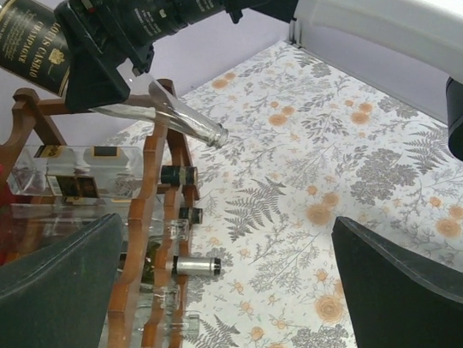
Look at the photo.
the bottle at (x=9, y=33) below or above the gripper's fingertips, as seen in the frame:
Above.
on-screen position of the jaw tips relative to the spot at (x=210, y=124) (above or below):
Below.
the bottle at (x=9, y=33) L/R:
Left.
